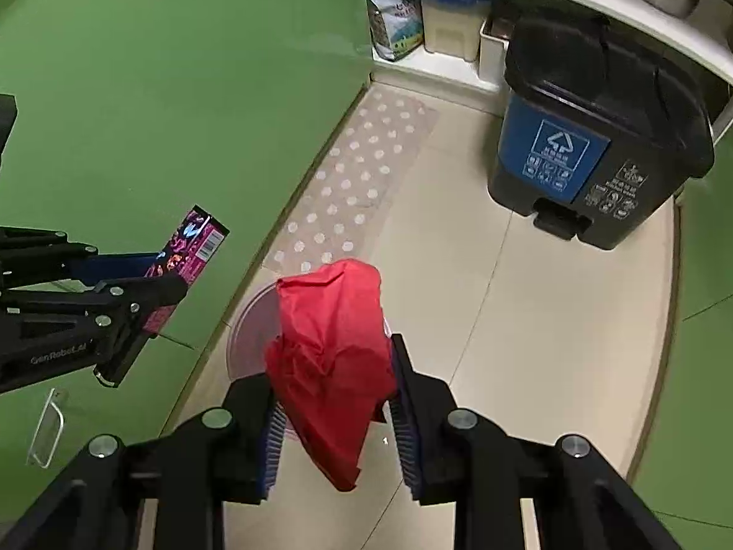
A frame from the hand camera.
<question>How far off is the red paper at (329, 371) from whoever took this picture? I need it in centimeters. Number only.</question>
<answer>9.3</answer>
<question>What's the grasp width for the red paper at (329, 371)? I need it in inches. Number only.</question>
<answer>1.2</answer>
